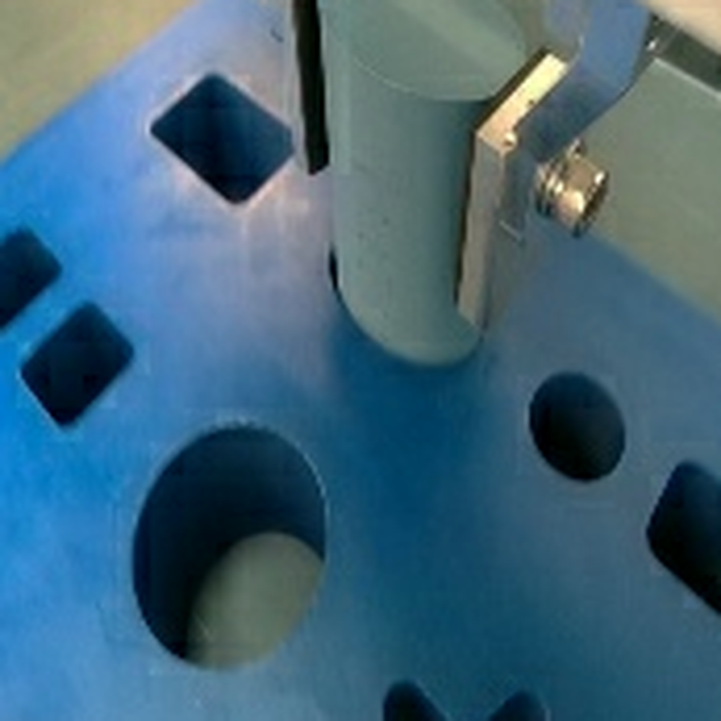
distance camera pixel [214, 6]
around 23.0cm

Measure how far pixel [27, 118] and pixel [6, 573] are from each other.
around 19.2cm

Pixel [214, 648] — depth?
around 18.4cm

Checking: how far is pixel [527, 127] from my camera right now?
around 10.2cm

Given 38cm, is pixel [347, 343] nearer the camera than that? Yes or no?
yes

